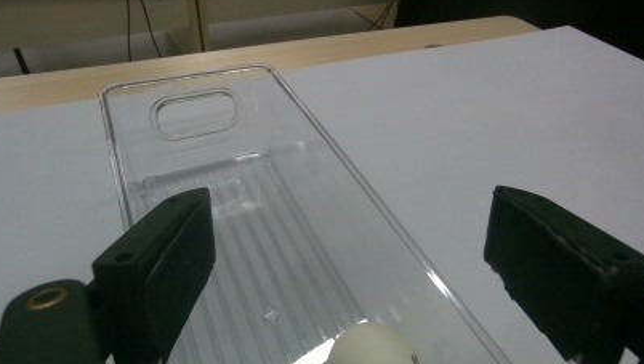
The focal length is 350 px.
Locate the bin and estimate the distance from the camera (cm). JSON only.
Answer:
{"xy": [116, 157], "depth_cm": 15.2}

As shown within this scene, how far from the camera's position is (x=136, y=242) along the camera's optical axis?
0.226 ft

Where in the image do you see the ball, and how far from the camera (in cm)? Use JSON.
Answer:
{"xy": [372, 350], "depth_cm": 14.0}

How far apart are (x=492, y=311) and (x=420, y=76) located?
0.268 metres

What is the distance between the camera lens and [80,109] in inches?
11.05

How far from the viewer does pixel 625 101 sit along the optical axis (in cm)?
40.6

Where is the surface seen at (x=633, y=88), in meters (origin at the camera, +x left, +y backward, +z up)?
(-0.382, -0.432, 0.114)

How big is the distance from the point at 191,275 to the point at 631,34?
1103mm

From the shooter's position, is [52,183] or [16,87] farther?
[16,87]

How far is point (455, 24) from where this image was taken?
0.566 m

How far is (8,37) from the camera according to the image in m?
1.089

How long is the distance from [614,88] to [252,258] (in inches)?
18.88

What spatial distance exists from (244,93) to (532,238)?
0.635 ft

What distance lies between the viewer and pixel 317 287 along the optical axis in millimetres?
200

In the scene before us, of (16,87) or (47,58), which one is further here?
(47,58)

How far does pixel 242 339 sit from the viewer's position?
0.176 m

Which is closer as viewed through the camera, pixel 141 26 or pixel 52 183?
pixel 52 183

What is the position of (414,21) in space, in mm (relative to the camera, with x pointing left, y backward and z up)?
(-366, -1392, 639)

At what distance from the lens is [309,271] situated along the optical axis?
0.677ft
